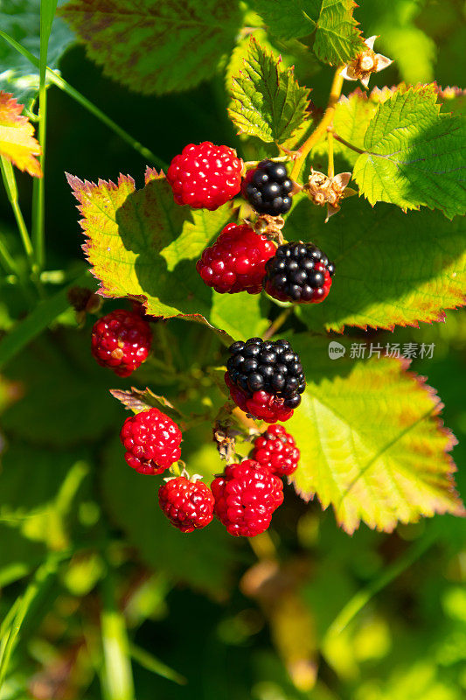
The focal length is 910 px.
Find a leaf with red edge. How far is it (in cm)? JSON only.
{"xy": [158, 253], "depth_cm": 21.4}
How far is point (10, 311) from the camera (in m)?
0.27
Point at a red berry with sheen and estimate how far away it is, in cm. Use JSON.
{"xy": [236, 261], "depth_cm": 19.2}
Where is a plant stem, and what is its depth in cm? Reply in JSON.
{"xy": [322, 123], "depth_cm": 20.7}
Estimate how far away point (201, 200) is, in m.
0.19
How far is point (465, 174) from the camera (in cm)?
20.0
